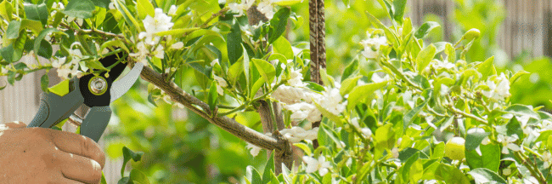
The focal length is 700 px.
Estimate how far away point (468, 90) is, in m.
0.730
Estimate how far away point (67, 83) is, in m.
0.927
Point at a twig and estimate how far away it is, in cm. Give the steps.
Pixel: (206, 112)
Edges: (128, 65), (284, 148)
Span in the image = √((284 - 128)² + (148 - 65)²) = 177 px
True span ≈ 21.6 cm
Distance from the camera = focal length · true span / span in the image = 700 · 21.6 / 177 = 85.4 cm
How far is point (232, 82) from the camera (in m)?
0.831
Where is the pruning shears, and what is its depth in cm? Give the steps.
Pixel: (87, 96)
Edges: (27, 126), (143, 66)
Span in the image = √((143 - 27)² + (126 - 66)²) = 131 px
True span ≈ 16.8 cm
Distance from the camera = focal length · true span / span in the image = 700 · 16.8 / 131 = 89.8 cm
